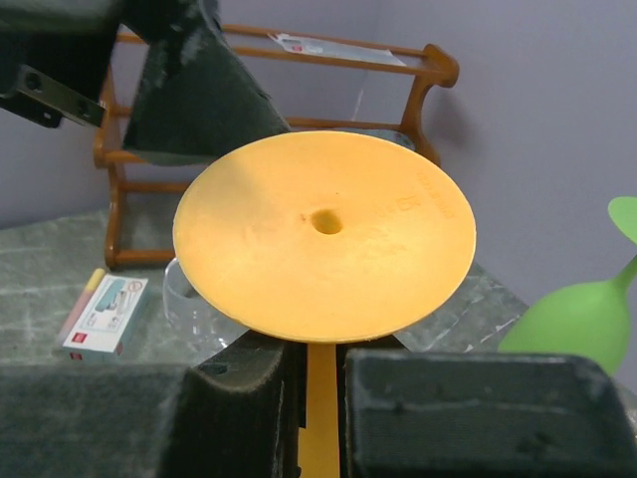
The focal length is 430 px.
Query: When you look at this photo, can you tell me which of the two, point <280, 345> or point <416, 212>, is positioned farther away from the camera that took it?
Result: Point <416, 212>, by depth.
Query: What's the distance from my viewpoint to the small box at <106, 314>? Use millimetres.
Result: The small box at <106, 314> sits about 522mm away.
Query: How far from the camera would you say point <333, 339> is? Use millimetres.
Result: Its depth is about 85mm.
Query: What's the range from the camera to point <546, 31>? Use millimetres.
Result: Somewhere near 570mm.
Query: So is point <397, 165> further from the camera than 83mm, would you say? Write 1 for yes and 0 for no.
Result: 1
